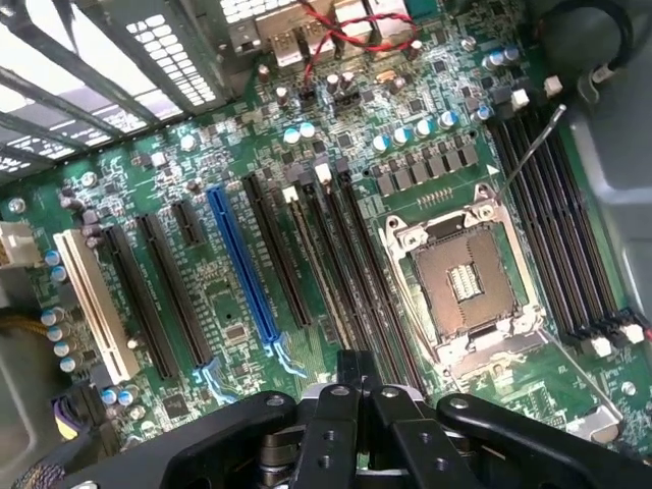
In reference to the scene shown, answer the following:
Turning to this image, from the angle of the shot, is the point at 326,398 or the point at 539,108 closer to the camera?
the point at 326,398

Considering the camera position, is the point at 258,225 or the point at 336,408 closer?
the point at 336,408

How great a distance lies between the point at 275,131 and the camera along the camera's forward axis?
0.745 ft

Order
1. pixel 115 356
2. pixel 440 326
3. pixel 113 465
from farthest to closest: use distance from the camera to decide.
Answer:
pixel 440 326
pixel 115 356
pixel 113 465

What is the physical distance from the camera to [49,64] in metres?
0.136

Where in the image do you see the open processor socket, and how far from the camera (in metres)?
[464,280], 0.235 metres

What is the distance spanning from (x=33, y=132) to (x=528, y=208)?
0.839 ft

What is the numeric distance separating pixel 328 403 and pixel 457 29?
224mm

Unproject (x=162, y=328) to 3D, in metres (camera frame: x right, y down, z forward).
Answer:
(-0.092, 0.045, 0.226)

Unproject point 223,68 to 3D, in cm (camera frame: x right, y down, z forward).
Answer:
(-5.7, -10.0, 22.2)

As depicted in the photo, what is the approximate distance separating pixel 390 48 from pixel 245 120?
89mm

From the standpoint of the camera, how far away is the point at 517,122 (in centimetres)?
23.0

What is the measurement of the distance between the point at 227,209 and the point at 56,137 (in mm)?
87

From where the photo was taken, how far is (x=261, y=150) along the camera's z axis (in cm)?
22.7

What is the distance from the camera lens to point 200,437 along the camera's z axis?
8.7 centimetres

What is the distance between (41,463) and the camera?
15.9cm

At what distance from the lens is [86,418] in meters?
0.207

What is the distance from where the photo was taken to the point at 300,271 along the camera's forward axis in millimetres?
230
